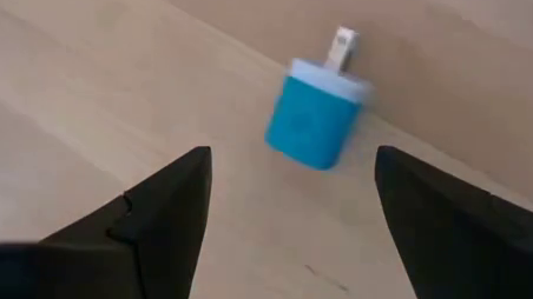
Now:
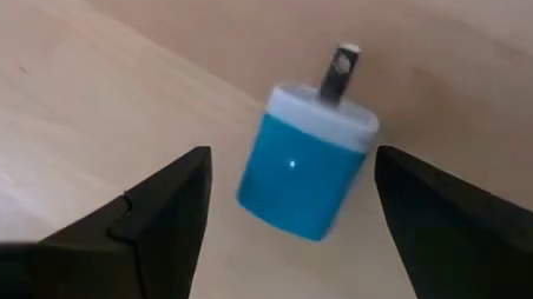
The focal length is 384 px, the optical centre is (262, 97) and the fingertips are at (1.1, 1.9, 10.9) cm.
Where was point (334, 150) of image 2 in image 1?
[337, 101]
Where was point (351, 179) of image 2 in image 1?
[352, 123]
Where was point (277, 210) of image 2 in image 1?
[295, 147]
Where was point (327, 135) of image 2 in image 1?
[332, 90]
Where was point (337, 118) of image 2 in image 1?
[340, 79]
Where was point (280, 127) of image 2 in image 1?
[298, 86]
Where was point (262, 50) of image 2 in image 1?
[285, 29]
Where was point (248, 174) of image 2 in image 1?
[273, 123]
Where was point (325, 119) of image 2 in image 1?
[331, 79]
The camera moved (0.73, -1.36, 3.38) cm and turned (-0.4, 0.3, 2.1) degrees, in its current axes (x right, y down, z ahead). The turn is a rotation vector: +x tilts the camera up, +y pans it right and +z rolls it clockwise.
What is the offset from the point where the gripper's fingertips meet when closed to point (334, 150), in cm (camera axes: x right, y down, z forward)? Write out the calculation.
Match in image 1: (337, 101)
Lens distortion: small
Corrected for the turn = (337, 101) rotated by (0.4, -0.3, -2.1) degrees = (335, 96)
Parallax in y = 96 − 150 = -54 px
Pixels from centre = 96 − 97 = -1 px
Depth = (focal length × move down − pixels from centre × move ahead) ÷ parallax = (384 × (-1.36) − (-1) × 3.38) ÷ (-54) = (-522.24 − (-3.38)) ÷ (-54) = -518.86 ÷ (-54) = 9.6 cm
Right of the camera = (x − centre x) × depth ÷ focal length = (334 − 262) × 9.6 ÷ 384 = 1.8 cm
Down from the camera = (y − centre y) × depth ÷ focal length = (150 − 97) × 9.6 ÷ 384 = 1.3 cm
Offset = (right, down, depth) − fingertips = (1.8, 1.3, 9.6) − (1.1, 1.9, 10.9) = (0.7, -0.6, -1.3) cm
Would the fingertips close on that exact spot? yes
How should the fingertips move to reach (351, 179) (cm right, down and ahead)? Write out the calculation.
Match in image 1: (352, 123)
Lens distortion: small
Corrected for the turn = (352, 123) rotated by (0.4, -0.3, -2.1) degrees = (351, 117)
Parallax in y = 117 − 179 = -62 px
Pixels from centre = 117 − 97 = 20 px
Depth = (focal length × move down − pixels from centre × move ahead) ÷ parallax = (384 × (-1.36) − 20 × 3.38) ÷ (-62) = (-522.24 − 67.6) ÷ (-62) = -589.84 ÷ (-62) = 9.5 cm
Right of the camera = (x − centre x) × depth ÷ focal length = (351 − 262) × 9.5 ÷ 384 = 2.2 cm
Down from the camera = (y − centre y) × depth ÷ focal length = (179 − 97) × 9.5 ÷ 384 = 2.0 cm
Offset = (right, down, depth) − fingertips = (2.2, 2.0, 9.5) − (1.1, 1.9, 10.9) = (1.1, 0.1, -1.4) cm
Would the fingertips close on that exact spot? yes
